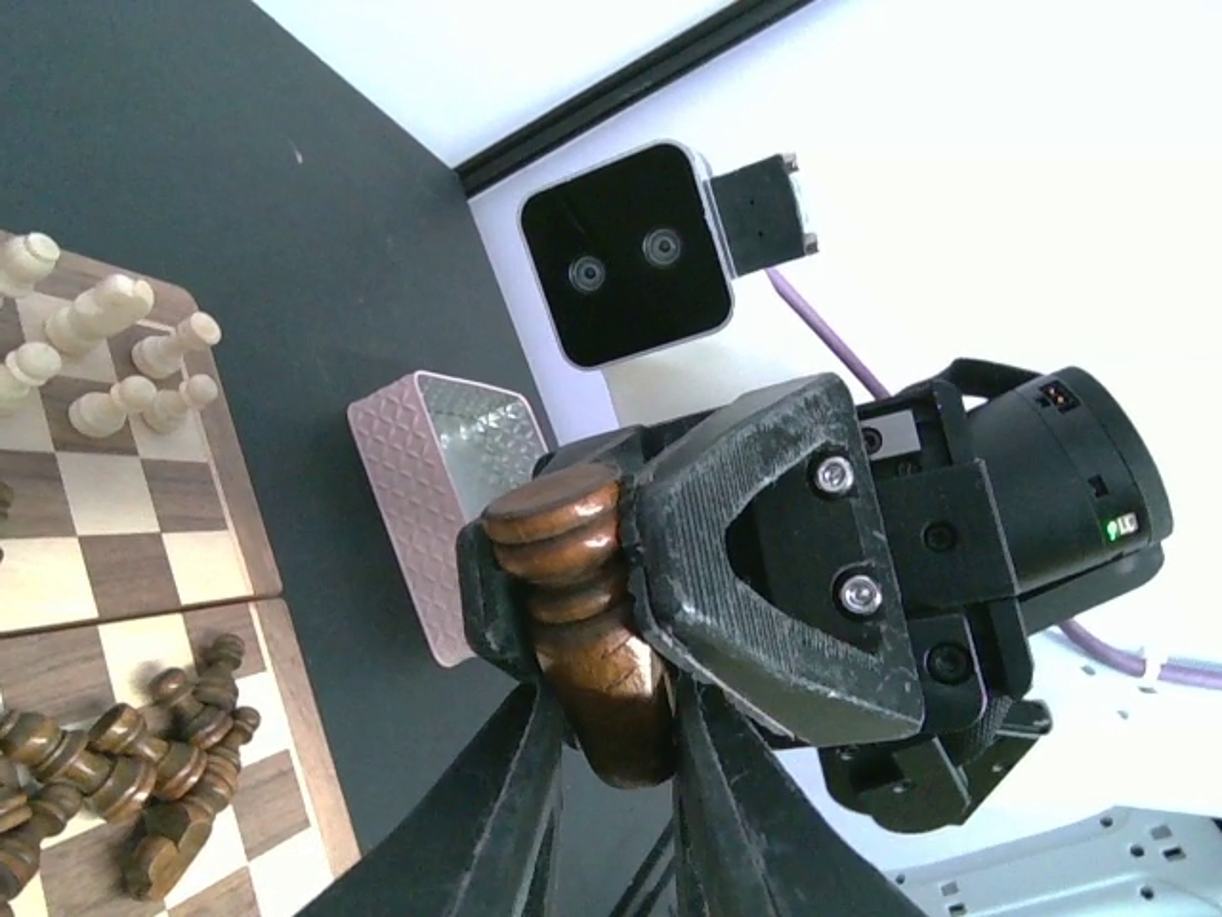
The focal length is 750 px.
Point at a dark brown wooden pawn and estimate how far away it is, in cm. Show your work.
Position in the image: (121, 734)
Endpoints: (104, 715), (192, 784)
Apparent span = √((192 − 104)² + (784 − 715)²) = 112 px
Real span ≈ 3.3 cm
Depth = focal length × real span / apparent span = 750 × 3.3 / 112 = 22.1 cm
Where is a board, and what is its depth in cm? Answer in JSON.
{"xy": [281, 841], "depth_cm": 26.3}
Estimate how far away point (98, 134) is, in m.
0.36
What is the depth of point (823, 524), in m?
0.13
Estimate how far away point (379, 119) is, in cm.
70.2
